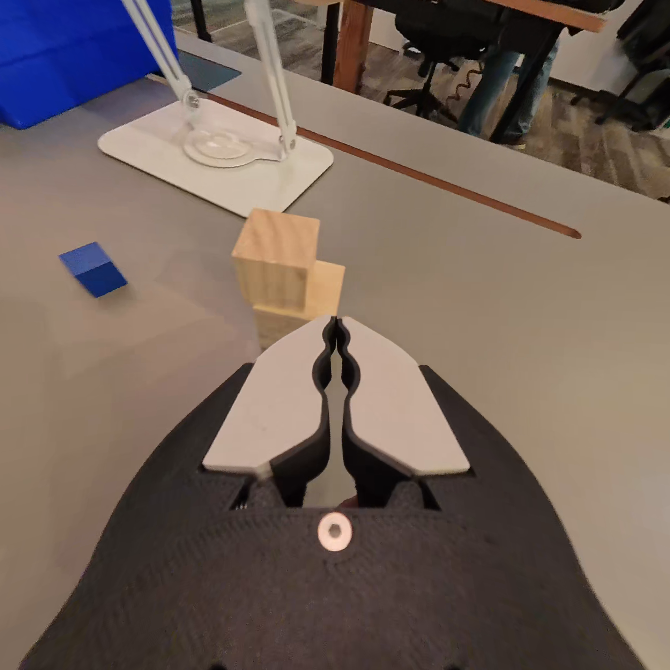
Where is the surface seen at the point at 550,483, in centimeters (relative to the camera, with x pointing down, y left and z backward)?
(10.1, -14.7, -19.1)

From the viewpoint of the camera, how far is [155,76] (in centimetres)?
40.7

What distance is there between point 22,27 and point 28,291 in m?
0.28

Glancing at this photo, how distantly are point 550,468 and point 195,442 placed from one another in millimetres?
234

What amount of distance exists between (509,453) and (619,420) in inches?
9.55

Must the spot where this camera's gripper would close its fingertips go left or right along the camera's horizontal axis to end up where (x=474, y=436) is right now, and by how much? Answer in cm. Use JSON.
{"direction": "right", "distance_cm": 3.6}

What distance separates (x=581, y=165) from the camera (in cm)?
225.4

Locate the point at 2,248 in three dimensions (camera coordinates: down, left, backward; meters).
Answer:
(-0.070, 0.267, -0.226)

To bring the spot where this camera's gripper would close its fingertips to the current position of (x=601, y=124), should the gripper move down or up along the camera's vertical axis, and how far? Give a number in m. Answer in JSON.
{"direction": "up", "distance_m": 2.081}

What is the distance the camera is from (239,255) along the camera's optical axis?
14.0cm

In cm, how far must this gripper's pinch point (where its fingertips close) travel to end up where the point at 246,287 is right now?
5.5

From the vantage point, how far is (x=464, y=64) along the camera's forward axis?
10.328ft

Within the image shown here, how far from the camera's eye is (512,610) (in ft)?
0.14

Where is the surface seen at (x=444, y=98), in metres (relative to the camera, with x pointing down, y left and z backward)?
(-2.157, -0.995, -2.565)

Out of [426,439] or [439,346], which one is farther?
[439,346]

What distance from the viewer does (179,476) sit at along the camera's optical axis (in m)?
0.06

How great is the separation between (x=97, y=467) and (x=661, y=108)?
4.77 meters

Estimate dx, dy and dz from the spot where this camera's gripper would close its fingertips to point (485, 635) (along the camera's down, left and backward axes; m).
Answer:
(0.050, -0.021, 0.105)

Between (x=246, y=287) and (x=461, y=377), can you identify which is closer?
(x=246, y=287)

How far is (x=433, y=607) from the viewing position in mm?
42

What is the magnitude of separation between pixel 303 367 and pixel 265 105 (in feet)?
1.54

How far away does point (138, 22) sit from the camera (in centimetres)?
26.2

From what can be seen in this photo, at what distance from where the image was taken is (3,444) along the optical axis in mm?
160

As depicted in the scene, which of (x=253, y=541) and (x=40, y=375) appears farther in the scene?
(x=40, y=375)

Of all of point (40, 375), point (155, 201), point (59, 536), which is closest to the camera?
point (59, 536)

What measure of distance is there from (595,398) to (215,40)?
3.69m

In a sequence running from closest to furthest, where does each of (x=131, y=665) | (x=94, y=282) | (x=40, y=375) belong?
1. (x=131, y=665)
2. (x=40, y=375)
3. (x=94, y=282)
